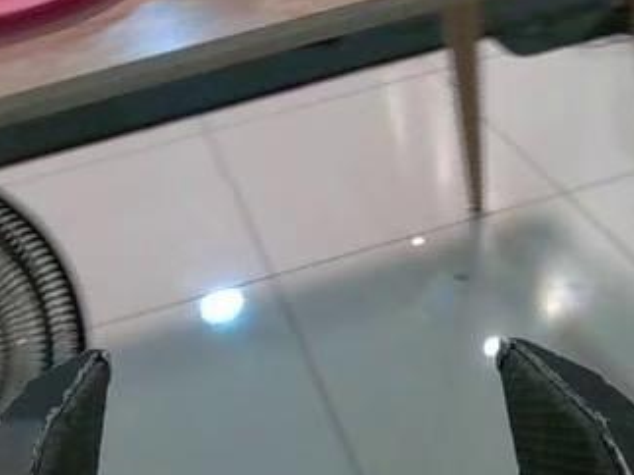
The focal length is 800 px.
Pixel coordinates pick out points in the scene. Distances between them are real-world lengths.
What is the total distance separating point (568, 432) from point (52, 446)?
5.7 cm

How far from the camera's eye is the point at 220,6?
53.2 centimetres

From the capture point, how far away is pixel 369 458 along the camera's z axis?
112.0 cm

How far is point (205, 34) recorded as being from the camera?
503 millimetres

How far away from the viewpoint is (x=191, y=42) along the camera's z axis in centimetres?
49.7

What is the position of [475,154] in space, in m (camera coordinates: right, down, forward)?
(0.274, -0.145, 1.439)

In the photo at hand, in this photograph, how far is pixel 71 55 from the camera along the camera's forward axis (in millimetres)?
505

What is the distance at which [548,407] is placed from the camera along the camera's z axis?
9.8cm

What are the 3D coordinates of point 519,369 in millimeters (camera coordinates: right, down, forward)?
(26, 17, 107)

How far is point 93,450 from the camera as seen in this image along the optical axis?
0.10 metres

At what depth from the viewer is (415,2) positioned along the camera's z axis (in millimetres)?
515

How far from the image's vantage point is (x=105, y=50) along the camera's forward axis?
50.5cm

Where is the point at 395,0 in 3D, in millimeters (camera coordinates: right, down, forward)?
(48, -148, 512)
